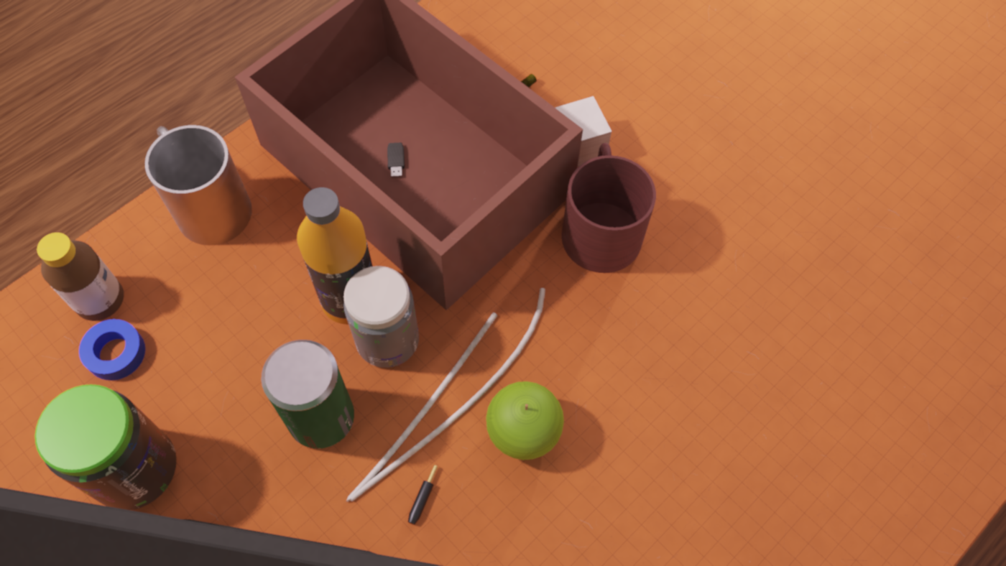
Prompt: What's the distance from my viewpoint to the mug located at (x=192, y=169)?
1) 1769 mm
2) 991 mm
Response: 2) 991 mm

Prompt: what's the real distance the mug located at (x=192, y=169) to the can located at (x=308, y=393)
1) 197 mm
2) 340 mm
Response: 2) 340 mm

Prompt: quick q: the can located at (x=308, y=393) under 400 mm from the cam?
1) Yes
2) No
Response: 2) No

Prompt: Between pixel (x=535, y=415) and the jar located at (x=105, y=447), what's the distance?
1) 563 mm
2) 1328 mm
3) 865 mm
4) 367 mm
Response: 4) 367 mm

Prompt: What's the distance to the jar located at (x=105, y=447) from the camera position?
1) 1563 mm
2) 758 mm
Response: 2) 758 mm

Prompt: What's the range from the camera to pixel (x=535, y=415)?
1) 841 mm
2) 1746 mm
Response: 1) 841 mm

